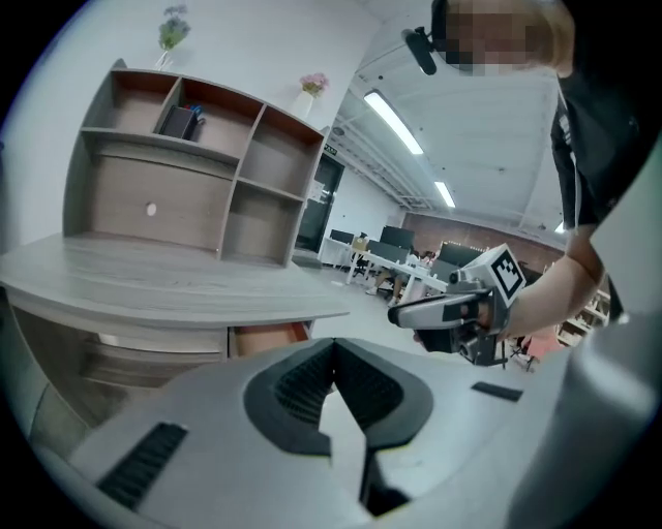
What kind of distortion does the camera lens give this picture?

Wide-angle fisheye curving, with dark corners

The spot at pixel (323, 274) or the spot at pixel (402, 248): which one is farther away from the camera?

In this photo, of the spot at pixel (323, 274) and the spot at pixel (402, 248), the more distant one is the spot at pixel (323, 274).

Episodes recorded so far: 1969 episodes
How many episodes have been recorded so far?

1969 episodes

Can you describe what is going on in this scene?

A gripper is in the foreground, facing a grey wooden desk with open shelves against a white wall. On the right, a person in dark clothing has a device with a black-and-white marker at their hand. Behind them is an office-like room with desks, monitors and long ceiling lights.

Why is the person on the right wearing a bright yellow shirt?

The person's shirt is not yellow; it is black or very dark.

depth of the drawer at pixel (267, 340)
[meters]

From the viewpoint of this photo, the drawer at pixel (267, 340) is 0.23 meters away.

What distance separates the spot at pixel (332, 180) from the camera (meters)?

The camera's distance to the spot at pixel (332, 180) comes out to 2.21 meters.

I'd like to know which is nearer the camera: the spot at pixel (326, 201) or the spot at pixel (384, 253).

Checking the spot at pixel (326, 201) against the spot at pixel (384, 253), the one with less depth is the spot at pixel (384, 253).

